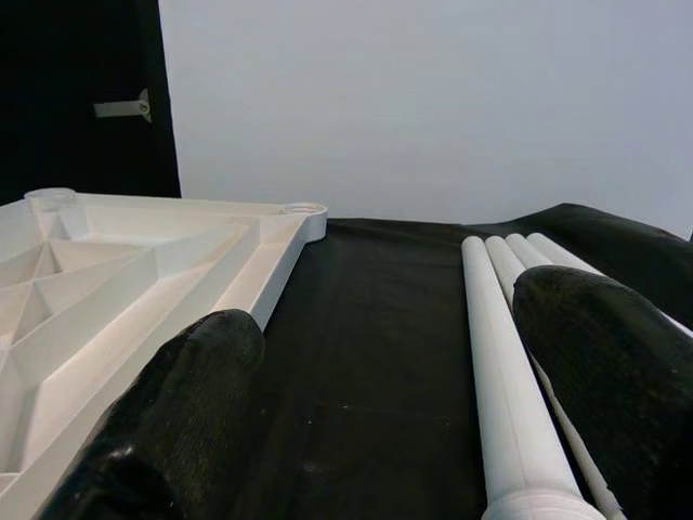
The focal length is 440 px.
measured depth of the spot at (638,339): 6.6 cm
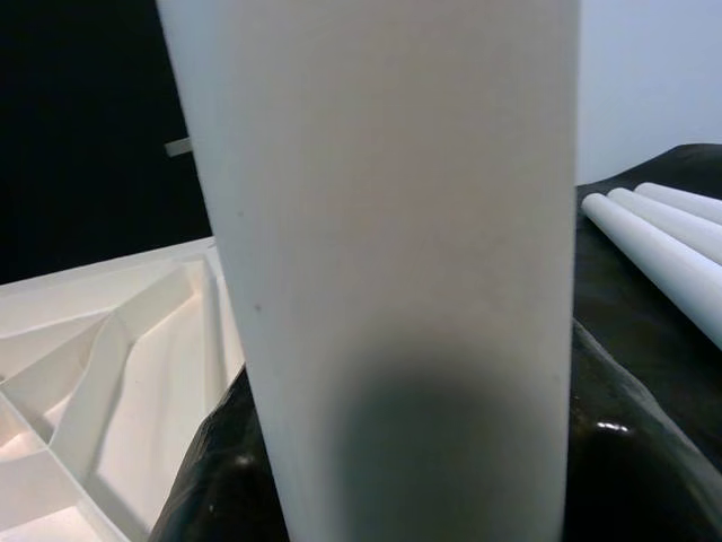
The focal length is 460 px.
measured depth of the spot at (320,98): 4.6 cm
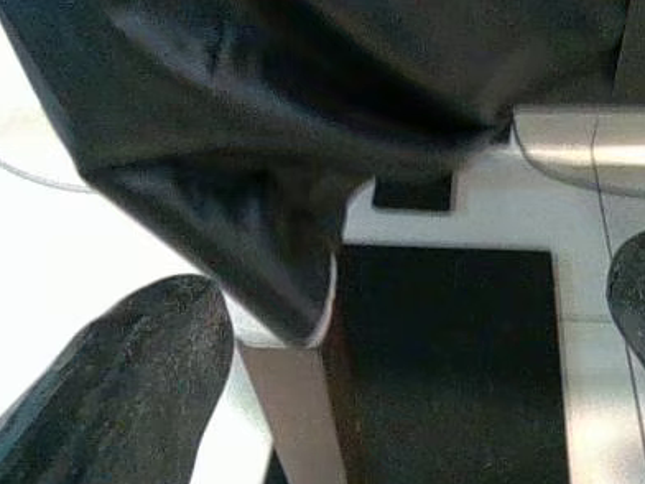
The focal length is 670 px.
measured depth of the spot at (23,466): 6.3 cm
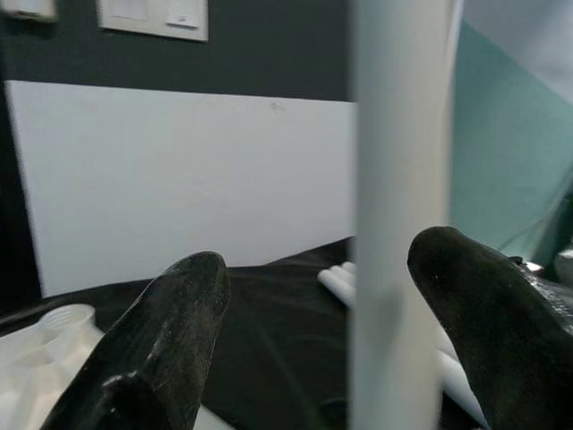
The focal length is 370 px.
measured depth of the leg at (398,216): 12.6 cm
